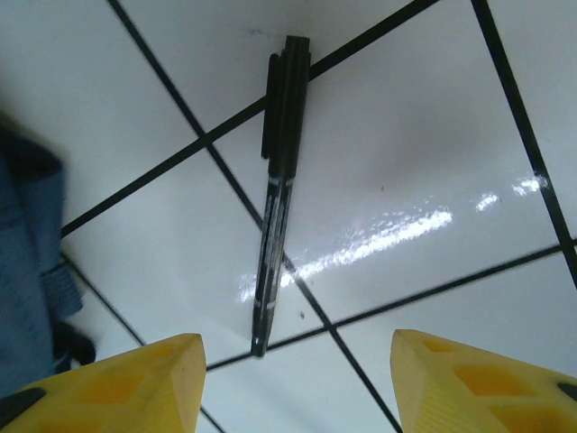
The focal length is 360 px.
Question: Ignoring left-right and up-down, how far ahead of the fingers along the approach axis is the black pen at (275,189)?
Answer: About 5.8 cm

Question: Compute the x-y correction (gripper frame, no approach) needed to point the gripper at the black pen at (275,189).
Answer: Left: 0.7 cm, up: 2.3 cm

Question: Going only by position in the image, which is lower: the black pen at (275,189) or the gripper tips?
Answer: The gripper tips

